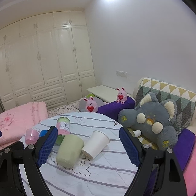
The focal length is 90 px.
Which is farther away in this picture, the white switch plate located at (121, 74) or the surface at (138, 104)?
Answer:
the white switch plate located at (121, 74)
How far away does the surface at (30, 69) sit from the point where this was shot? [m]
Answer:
~1.492 meters
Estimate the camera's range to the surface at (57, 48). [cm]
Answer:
~166.2 centimeters
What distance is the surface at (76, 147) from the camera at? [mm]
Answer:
~265 millimeters
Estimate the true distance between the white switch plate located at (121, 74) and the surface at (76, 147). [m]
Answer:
~1.370 meters
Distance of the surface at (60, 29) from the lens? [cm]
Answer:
~153.4 centimeters
